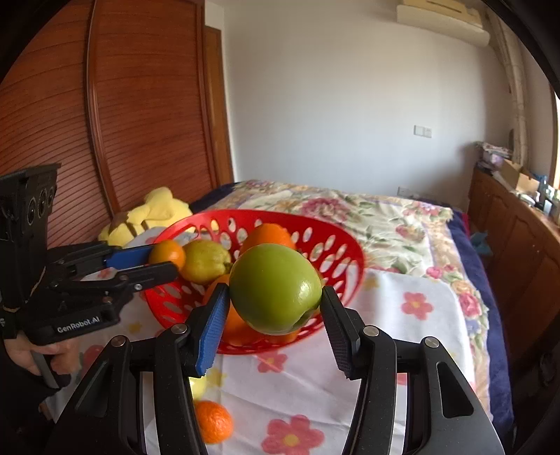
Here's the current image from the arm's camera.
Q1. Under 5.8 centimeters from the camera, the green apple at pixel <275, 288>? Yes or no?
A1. no

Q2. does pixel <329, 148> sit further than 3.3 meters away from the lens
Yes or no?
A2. no

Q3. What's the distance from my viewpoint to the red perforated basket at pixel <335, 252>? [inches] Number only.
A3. 10.1

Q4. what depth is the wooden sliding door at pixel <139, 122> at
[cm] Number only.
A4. 73.6

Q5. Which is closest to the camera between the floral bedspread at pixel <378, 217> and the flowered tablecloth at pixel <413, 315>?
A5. flowered tablecloth

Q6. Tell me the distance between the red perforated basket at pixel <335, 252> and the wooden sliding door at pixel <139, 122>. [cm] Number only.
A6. 97.8

